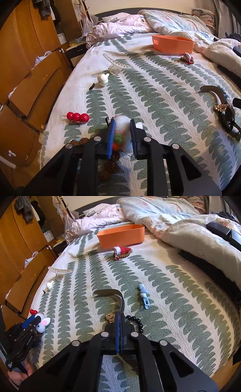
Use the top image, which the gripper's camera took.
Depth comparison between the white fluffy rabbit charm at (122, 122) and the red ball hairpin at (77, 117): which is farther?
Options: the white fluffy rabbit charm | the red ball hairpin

the red ball hairpin

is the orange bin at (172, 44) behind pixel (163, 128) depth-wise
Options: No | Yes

Yes

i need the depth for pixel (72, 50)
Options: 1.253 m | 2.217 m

1.253 m

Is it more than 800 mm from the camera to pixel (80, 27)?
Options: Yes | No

Yes

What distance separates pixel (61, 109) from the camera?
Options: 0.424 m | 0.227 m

0.227 m

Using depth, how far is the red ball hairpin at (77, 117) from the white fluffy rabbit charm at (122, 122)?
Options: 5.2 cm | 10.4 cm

10.4 cm

